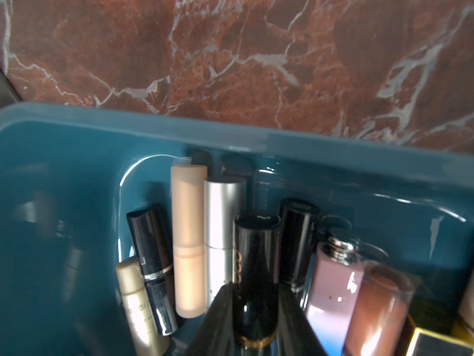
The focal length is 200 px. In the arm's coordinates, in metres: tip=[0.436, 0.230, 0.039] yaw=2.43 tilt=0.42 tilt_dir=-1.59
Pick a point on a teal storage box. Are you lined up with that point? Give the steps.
Teal storage box: pixel (73, 166)
Going straight down, the gripper lands at: (254, 293)
Offset right in the picture ~ -0.101 m
Offset up in the picture ~ 0.054 m
Picture right, in the arm's axes = (cos(yaw), sin(yaw)) = (cos(2.43), sin(2.43)) = (-0.757, 0.653)
Picture up, in the arm's axes = (-sin(yaw), cos(yaw)) = (-0.653, -0.757)
Move = offset right * picture right + offset up * picture up = -0.101 * (-0.757, 0.653) + 0.054 * (-0.653, -0.757) = (0.041, -0.107) m
Target = tip + move = (0.436, 0.230) + (0.041, -0.107) = (0.477, 0.123) m
Length of the move = sqrt(0.041**2 + (-0.107)**2) = 0.115 m
Lined up (within 0.02 m)? 0.115 >= 0.02, so no
